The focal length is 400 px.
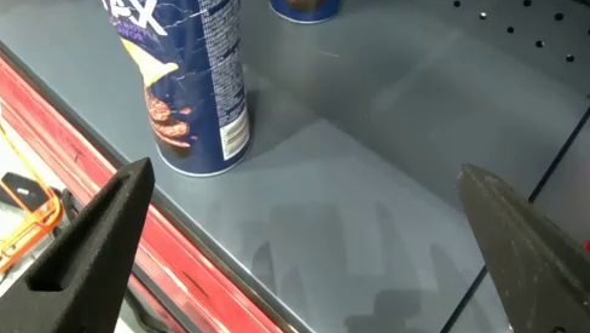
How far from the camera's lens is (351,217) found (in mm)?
253

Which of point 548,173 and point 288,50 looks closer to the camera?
point 548,173

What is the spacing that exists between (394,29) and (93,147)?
0.265 m

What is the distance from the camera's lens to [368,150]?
0.927ft

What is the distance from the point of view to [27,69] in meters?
0.313

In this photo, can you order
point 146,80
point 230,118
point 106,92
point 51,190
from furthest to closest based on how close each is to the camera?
point 51,190 > point 106,92 > point 230,118 > point 146,80

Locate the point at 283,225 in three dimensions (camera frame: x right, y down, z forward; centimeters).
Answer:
(-0.7, 3.7, 24.6)

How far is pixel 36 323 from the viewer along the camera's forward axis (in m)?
0.063

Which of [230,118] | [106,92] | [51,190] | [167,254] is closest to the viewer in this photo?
[230,118]

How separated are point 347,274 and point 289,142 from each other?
101 mm

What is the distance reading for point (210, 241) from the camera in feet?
0.783

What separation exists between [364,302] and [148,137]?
181 millimetres

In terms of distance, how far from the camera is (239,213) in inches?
9.79

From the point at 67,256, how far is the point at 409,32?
0.340m

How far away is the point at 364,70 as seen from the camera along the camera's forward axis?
326 millimetres

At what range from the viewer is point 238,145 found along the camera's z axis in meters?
0.253

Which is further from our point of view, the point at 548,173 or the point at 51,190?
the point at 51,190

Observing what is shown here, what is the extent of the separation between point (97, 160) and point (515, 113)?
12.30 inches

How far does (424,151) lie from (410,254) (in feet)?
0.264

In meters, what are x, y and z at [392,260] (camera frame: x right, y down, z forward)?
(0.059, 0.057, 0.238)

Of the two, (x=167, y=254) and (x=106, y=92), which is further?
(x=106, y=92)

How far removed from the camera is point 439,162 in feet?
0.921

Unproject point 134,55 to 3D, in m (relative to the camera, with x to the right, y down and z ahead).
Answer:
(-0.074, -0.051, 0.183)
